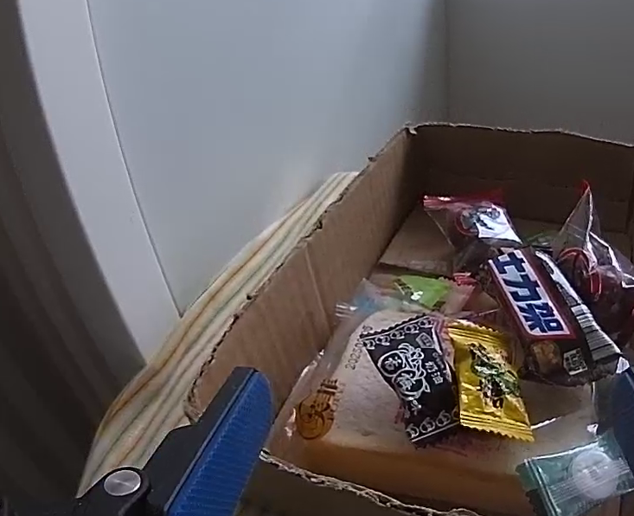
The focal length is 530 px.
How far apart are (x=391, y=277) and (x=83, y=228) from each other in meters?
0.18

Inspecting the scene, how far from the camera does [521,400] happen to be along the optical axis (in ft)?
0.56

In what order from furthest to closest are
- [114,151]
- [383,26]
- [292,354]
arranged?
[383,26] → [292,354] → [114,151]

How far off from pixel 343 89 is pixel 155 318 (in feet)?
0.91

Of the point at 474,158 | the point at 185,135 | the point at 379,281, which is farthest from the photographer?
the point at 474,158

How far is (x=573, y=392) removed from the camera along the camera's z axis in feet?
0.56

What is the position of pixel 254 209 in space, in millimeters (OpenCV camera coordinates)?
(-42, -32, 353)

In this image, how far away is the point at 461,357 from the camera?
181 mm

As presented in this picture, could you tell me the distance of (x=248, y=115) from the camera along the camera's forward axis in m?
0.33

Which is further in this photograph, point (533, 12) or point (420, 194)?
point (533, 12)

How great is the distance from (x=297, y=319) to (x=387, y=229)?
0.11m

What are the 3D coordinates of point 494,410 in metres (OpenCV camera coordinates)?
(0.057, 0.052, 0.166)

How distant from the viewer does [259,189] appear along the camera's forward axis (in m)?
0.36

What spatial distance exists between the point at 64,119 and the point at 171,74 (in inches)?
3.10

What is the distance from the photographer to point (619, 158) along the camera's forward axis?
288mm

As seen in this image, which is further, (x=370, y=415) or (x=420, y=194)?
(x=420, y=194)

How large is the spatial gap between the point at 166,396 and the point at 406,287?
5.35 inches

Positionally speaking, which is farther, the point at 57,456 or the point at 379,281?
the point at 57,456

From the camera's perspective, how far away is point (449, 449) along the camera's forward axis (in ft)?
0.55

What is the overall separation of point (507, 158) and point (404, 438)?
0.22 metres

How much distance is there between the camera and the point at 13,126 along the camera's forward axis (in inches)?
7.58

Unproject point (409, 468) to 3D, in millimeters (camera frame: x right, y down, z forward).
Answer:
(29, 72, 170)

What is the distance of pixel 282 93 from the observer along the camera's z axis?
359 mm
